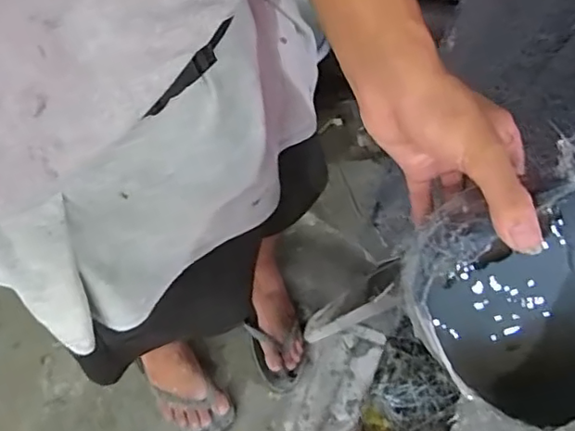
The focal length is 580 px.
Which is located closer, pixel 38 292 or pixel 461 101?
pixel 461 101

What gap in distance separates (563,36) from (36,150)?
0.926 metres

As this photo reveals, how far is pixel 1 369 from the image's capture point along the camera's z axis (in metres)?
1.165

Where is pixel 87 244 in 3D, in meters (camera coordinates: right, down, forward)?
(-0.143, 0.020, 0.408)

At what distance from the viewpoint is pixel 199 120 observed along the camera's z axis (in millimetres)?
387

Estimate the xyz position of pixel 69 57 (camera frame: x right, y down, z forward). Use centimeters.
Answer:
(-10.9, -7.9, 27.8)

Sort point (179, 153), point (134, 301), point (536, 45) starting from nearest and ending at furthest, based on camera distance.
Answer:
point (179, 153), point (134, 301), point (536, 45)

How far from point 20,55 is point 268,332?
0.972 meters

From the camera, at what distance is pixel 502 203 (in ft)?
1.098

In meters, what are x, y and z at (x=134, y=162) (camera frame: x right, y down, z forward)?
(-0.102, -0.036, 0.380)

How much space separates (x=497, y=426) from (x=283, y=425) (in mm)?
863

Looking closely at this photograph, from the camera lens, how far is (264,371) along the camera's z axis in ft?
3.863

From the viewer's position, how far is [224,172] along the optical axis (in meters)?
0.438

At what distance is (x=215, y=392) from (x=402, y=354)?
31.21 inches

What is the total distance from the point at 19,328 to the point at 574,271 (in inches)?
46.93

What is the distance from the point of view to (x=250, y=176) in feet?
1.532

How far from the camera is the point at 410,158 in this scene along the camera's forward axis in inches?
15.80

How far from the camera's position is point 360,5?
0.345 meters

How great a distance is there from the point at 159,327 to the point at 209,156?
0.406 metres

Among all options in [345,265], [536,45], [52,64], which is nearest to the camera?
[52,64]

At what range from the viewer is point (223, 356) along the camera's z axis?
1.218m

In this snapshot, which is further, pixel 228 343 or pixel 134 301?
pixel 228 343

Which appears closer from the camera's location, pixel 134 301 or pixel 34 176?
pixel 34 176
